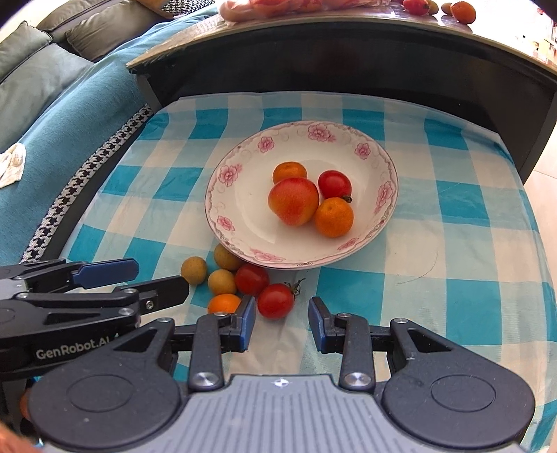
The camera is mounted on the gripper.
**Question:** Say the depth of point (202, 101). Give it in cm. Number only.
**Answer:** 34.4

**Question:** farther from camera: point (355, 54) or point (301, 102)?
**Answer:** point (301, 102)

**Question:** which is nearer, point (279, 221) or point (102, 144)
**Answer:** point (279, 221)

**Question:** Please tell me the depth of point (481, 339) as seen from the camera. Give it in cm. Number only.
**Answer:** 15.2

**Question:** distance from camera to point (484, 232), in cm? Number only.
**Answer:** 19.5

